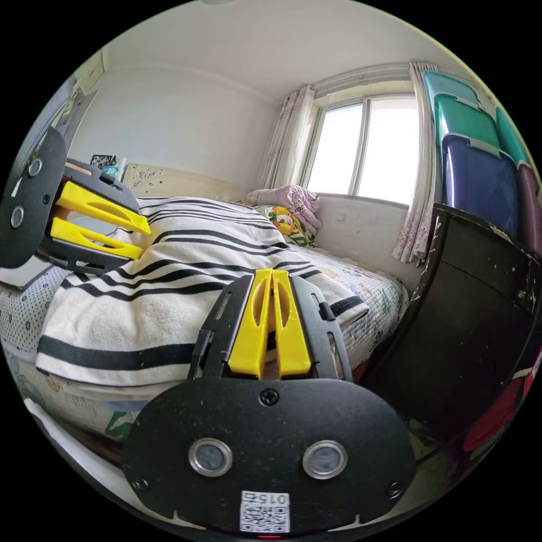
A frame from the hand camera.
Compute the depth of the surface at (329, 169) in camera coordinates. 1.67 m
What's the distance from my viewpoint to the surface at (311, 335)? 0.07 m
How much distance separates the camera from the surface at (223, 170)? 2.01 m
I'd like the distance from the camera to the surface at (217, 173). 1.98 m
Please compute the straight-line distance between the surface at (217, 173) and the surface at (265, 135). 1.05 m
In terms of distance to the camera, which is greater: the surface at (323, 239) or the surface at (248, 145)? the surface at (248, 145)
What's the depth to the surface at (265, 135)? 2.01 m
